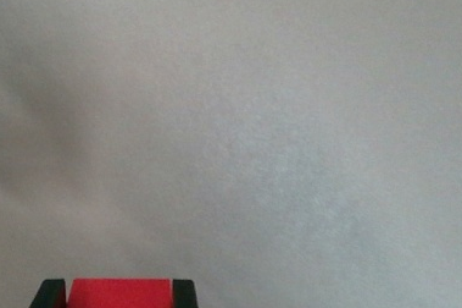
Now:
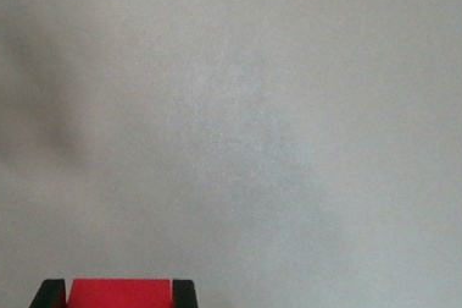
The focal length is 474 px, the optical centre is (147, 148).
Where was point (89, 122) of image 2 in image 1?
[204, 274]
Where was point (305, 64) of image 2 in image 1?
[395, 202]
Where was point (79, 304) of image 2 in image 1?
on the gripper
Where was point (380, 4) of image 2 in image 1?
[460, 144]
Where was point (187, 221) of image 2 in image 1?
out of view
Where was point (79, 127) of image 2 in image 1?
[195, 279]
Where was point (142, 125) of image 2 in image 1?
[250, 270]
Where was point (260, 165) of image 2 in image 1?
[360, 292]
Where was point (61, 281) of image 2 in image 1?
on the gripper
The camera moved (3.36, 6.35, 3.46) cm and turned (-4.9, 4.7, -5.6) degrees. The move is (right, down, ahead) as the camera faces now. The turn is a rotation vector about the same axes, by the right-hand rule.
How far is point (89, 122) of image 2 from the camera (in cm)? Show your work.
In image 1: (204, 274)
Lens distortion: small
Without the rotation = (204, 274) rotated by (4.9, -4.7, 5.6) degrees = (154, 234)
Parallax in y = 234 - 122 = 112 px
Pixels from centre = 234 - 148 = 86 px
Depth = (focal length * move down - pixels from centre * move ahead) / parallax = (474 * 6.35 - 86 * 3.46) / 112 = (3009.9 - 297.56) / 112 = 2712.34 / 112 = 24.2 cm
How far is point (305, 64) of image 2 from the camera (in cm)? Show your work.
In image 1: (395, 202)
Lens distortion: small
Without the rotation = (395, 202) rotated by (4.9, -4.7, 5.6) degrees = (342, 181)
Parallax in y = 181 - 64 = 117 px
Pixels from centre = 181 - 148 = 33 px
Depth = (focal length * move down - pixels from centre * move ahead) / parallax = (474 * 6.35 - 33 * 3.46) / 117 = (3009.9 - 114.18) / 117 = 2895.72 / 117 = 24.7 cm
